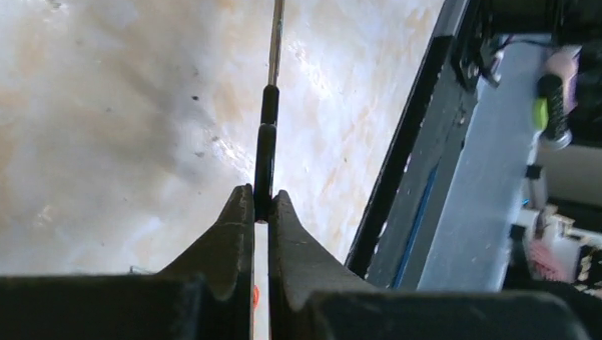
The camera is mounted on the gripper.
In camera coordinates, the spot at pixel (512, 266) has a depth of 36 inches.
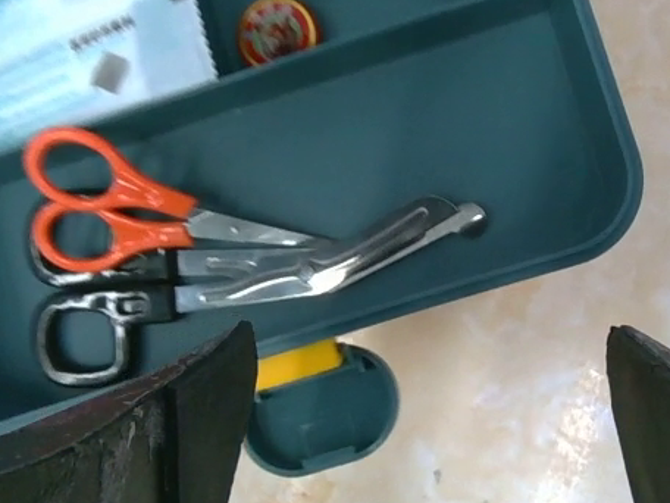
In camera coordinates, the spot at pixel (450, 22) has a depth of 7 inches.
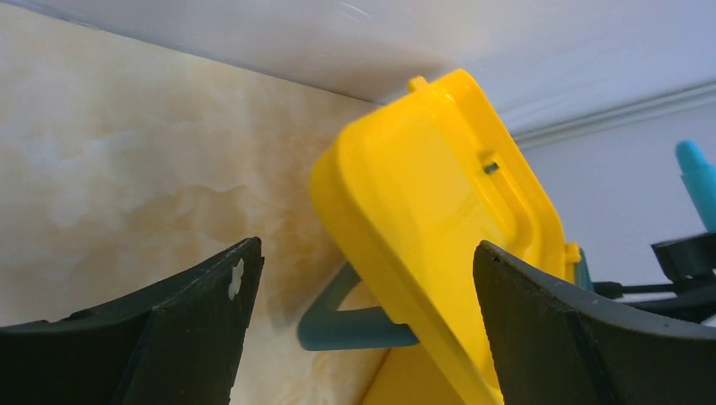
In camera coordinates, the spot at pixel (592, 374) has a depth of 3 inches.
